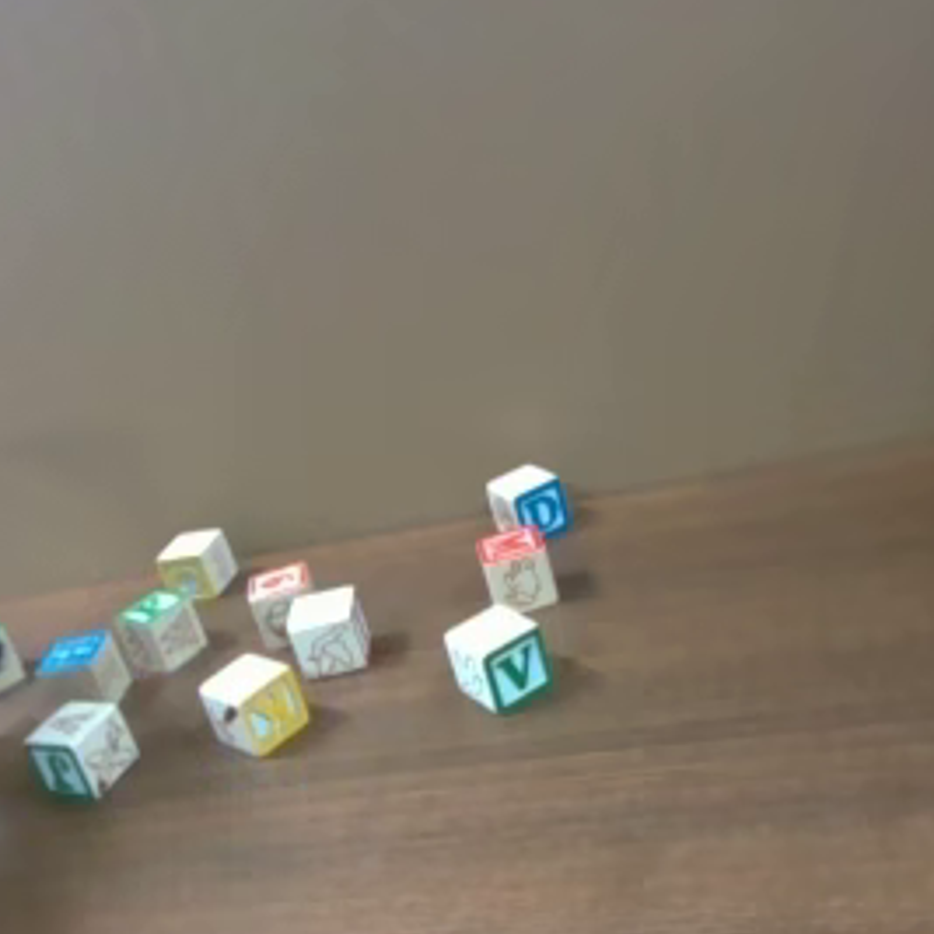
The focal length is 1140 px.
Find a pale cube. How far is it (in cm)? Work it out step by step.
Pixel: (85, 753)
Opposite edges: (43, 785), (120, 719)
Span in the image = sqrt((120 - 43)^2 + (785 - 719)^2) = 101 px
True span: about 4.1 cm
Distance from the camera = focal length * true span / span in the image = 1140 * 4.1 / 101 = 46.3 cm
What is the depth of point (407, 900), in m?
0.367
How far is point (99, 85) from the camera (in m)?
0.551
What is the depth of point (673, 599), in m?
0.490
